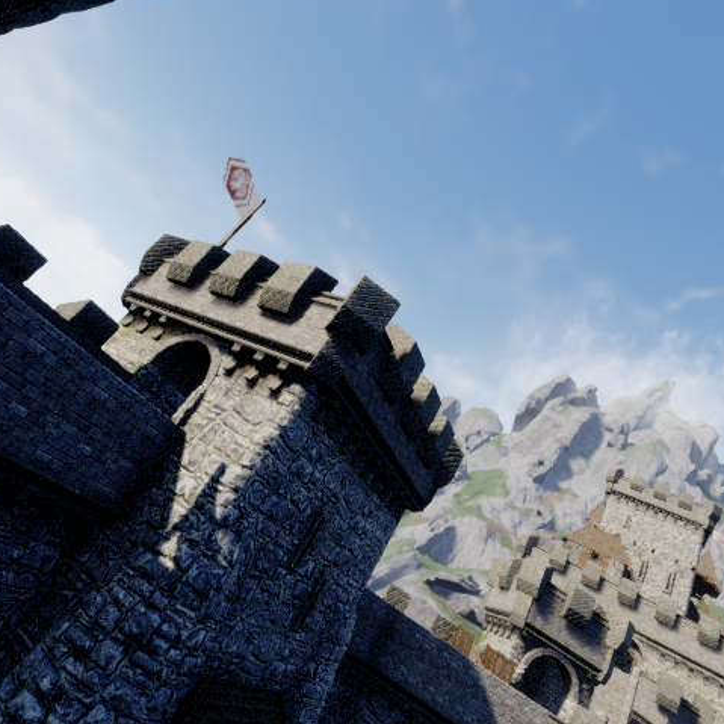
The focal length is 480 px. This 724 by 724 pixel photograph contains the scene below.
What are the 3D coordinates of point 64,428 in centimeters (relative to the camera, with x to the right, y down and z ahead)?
(-673, 145, 1112)

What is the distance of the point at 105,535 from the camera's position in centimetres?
1282

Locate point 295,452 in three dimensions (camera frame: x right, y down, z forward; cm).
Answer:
(-184, 244, 1359)

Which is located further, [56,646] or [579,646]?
[579,646]

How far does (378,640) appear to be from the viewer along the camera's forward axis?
77.6 feet

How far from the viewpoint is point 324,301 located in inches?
566

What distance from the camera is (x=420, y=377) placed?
1767cm

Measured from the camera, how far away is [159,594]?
11.2 m

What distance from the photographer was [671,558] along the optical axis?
55394mm

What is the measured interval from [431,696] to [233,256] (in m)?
21.4

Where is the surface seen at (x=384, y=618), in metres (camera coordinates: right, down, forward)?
(1.06, 11.99, 23.80)

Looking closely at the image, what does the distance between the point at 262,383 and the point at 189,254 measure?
6.84 metres

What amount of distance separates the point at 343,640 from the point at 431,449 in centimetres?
752

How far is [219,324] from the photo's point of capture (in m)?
15.6

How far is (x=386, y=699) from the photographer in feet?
77.0

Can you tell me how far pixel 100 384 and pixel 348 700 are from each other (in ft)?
64.6

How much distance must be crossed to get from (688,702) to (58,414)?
46554mm

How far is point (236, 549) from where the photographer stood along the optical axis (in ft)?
40.0

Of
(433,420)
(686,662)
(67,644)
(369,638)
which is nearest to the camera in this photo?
(67,644)

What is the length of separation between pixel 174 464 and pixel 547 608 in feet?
82.1

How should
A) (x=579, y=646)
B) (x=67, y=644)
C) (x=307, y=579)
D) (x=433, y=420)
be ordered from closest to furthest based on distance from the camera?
(x=67, y=644) → (x=307, y=579) → (x=433, y=420) → (x=579, y=646)

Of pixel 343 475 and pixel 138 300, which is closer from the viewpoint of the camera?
pixel 343 475

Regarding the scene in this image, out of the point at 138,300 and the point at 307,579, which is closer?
the point at 307,579
